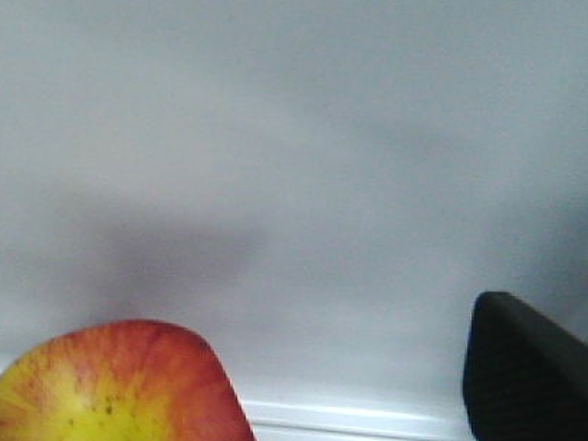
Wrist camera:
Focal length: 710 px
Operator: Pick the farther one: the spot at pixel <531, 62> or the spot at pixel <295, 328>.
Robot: the spot at pixel <295, 328>
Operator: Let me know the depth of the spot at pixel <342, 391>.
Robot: approximately 232 mm
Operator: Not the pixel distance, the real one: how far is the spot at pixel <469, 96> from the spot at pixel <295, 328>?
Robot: approximately 84 mm
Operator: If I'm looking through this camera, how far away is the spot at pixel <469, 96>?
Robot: approximately 178 mm
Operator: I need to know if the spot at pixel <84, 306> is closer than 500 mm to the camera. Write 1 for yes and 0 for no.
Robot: 1
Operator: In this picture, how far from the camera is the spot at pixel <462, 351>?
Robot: approximately 225 mm
